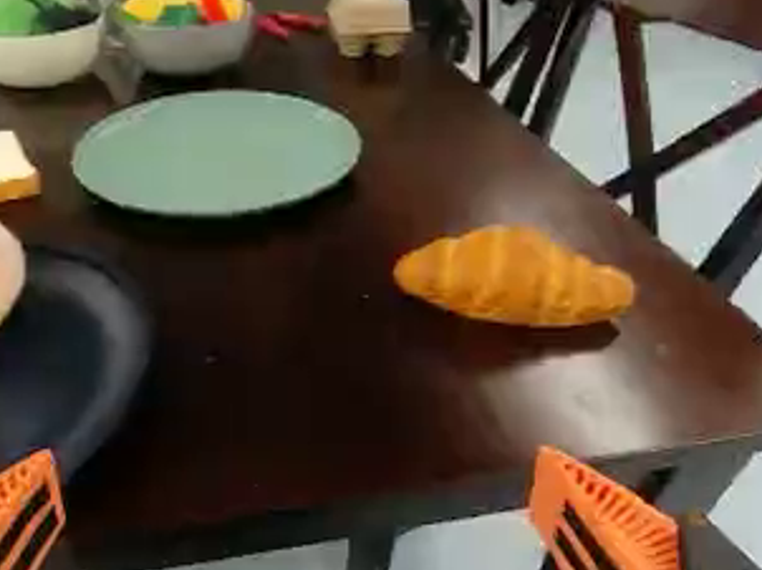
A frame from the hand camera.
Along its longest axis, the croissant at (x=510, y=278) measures 137 mm.
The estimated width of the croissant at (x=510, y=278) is 62 mm.
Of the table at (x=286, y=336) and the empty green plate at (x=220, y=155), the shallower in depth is the table.
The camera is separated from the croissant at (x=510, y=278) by 351 mm.
